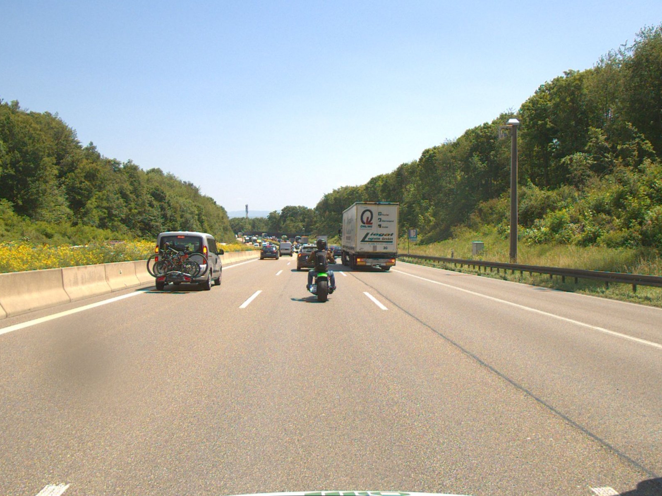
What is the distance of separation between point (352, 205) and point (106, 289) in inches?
1001

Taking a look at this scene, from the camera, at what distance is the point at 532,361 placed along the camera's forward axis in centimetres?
902

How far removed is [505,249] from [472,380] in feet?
127

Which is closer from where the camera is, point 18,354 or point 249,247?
point 18,354

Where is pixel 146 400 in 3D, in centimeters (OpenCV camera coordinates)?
(-178, 140, 642)

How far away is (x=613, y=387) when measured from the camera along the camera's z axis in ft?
24.4

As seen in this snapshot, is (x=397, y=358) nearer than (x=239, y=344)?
Yes

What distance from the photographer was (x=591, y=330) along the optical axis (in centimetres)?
1254

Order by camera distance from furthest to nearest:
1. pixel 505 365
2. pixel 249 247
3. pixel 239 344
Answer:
pixel 249 247, pixel 239 344, pixel 505 365

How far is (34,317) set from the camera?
43.9ft

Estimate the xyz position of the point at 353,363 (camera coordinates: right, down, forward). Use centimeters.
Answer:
(28, 142, 862)

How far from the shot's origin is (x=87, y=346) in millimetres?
9786

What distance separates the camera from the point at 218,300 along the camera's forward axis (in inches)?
708

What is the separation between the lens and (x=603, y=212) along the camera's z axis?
3562 centimetres

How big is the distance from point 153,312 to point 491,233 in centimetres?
4426

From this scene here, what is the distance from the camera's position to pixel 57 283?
16.2 meters

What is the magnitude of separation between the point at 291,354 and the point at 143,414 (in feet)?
11.7

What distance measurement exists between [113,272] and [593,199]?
110ft

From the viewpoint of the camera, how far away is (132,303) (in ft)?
55.5

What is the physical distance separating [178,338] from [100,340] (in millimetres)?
1186

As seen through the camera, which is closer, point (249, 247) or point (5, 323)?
point (5, 323)

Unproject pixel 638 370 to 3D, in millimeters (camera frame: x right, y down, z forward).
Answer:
(3850, 1468, 8425)

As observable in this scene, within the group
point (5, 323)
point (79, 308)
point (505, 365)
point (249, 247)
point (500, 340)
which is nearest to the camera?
point (505, 365)
